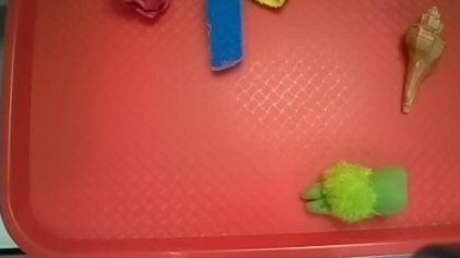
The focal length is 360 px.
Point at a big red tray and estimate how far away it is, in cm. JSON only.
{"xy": [158, 204], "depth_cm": 28.0}
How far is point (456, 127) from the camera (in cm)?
28.8
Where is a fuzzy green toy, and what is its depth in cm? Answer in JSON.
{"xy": [358, 192], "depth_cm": 25.3}
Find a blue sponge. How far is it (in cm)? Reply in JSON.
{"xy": [225, 23], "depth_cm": 27.4}
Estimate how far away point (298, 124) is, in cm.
28.6
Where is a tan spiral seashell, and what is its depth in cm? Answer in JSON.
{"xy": [422, 53], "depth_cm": 27.4}
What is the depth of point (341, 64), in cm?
29.0
